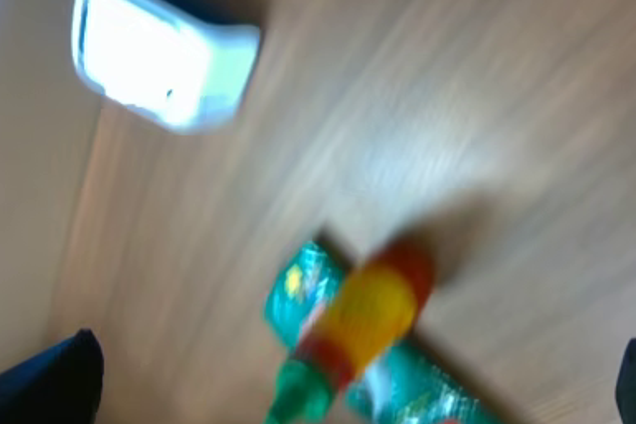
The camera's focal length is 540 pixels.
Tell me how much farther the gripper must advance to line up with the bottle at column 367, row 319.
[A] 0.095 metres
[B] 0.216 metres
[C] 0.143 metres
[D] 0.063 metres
B
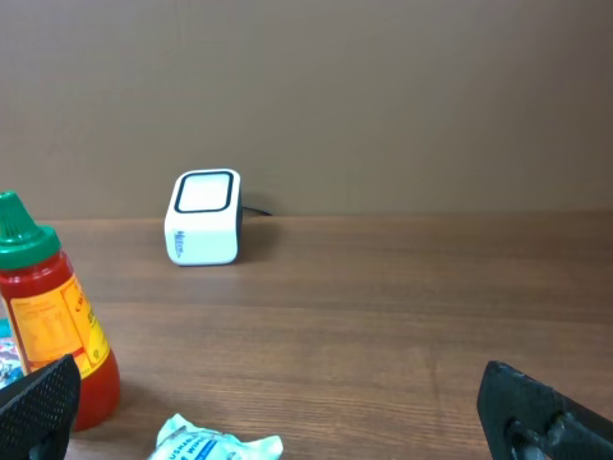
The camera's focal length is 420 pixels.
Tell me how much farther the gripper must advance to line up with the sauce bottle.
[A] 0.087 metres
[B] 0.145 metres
B
